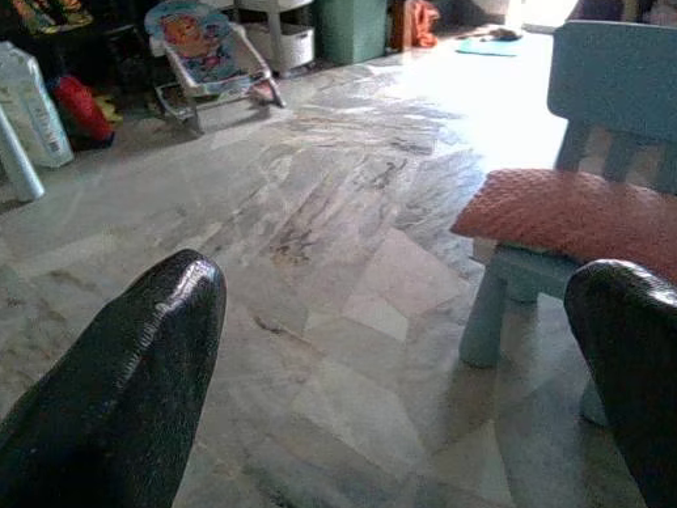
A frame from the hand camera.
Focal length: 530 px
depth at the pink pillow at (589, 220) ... 92.1 centimeters
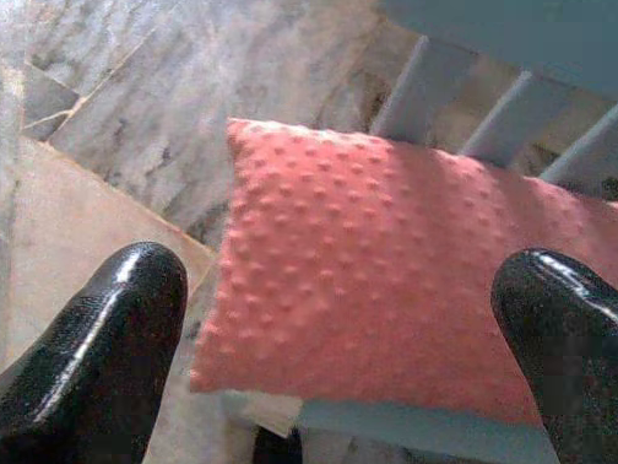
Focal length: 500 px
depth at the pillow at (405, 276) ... 38.4 centimeters
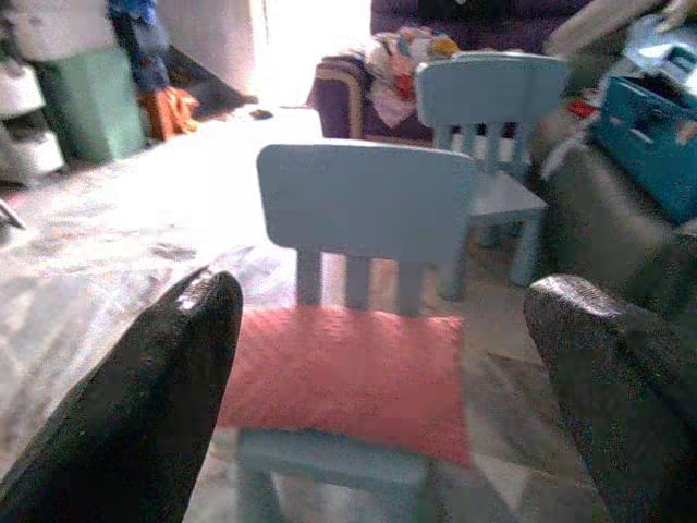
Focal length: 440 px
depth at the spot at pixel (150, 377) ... 6.3 centimeters
